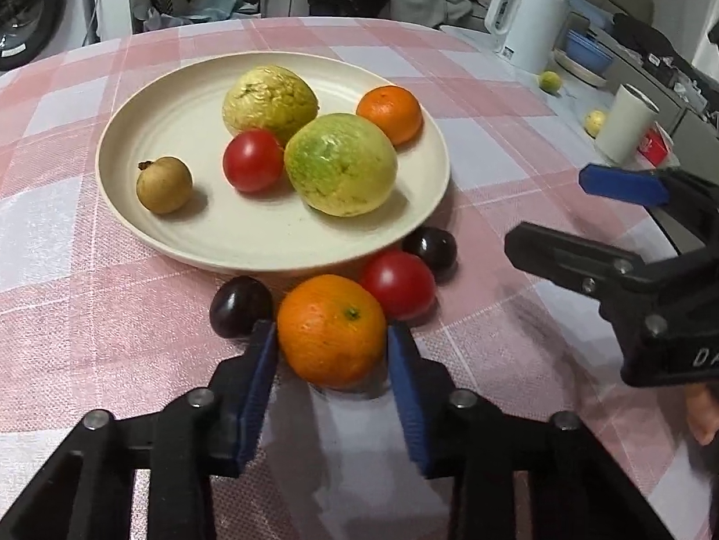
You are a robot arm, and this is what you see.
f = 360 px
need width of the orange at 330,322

0.037 meters.

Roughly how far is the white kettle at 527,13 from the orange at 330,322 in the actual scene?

0.825 meters.

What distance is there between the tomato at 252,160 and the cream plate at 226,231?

0.036 meters.

